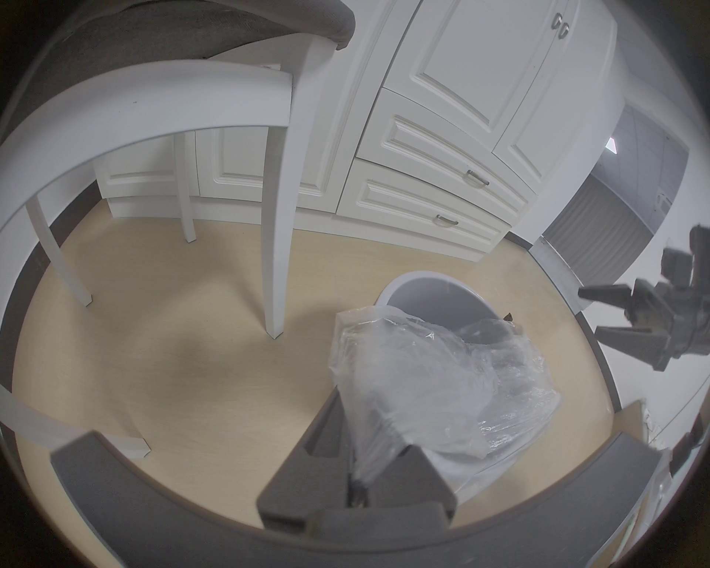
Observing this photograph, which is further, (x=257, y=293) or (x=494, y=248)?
(x=494, y=248)

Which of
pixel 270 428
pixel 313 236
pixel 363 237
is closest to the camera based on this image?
pixel 270 428

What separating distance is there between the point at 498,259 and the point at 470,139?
3.129ft

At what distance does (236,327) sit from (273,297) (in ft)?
0.539

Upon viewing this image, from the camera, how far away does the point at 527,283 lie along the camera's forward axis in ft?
3.524

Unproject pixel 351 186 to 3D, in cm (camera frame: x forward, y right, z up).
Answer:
(50.1, -0.9, 27.5)

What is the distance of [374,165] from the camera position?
1.507 ft

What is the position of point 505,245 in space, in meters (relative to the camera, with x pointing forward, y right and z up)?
(1.418, 1.341, 0.348)

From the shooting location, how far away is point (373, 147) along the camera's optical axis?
41.8 cm

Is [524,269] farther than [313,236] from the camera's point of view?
Yes

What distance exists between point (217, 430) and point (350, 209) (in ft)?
2.001

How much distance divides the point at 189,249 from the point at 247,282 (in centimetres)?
20.4

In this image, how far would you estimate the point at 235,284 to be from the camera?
399 millimetres

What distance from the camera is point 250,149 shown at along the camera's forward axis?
1.206 feet

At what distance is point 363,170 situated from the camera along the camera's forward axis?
0.468 metres

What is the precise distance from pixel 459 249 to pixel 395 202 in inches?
16.93

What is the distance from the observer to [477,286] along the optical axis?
75.2 centimetres

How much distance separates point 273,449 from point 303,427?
0.063 meters

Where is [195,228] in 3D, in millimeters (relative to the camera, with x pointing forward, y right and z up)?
(453, -470, 167)

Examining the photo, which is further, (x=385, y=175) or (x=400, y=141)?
(x=385, y=175)

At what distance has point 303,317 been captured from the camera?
41.0cm

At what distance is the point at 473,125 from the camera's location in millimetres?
380

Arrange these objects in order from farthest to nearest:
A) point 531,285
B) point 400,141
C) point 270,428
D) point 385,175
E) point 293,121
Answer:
point 531,285 > point 385,175 > point 400,141 > point 270,428 > point 293,121
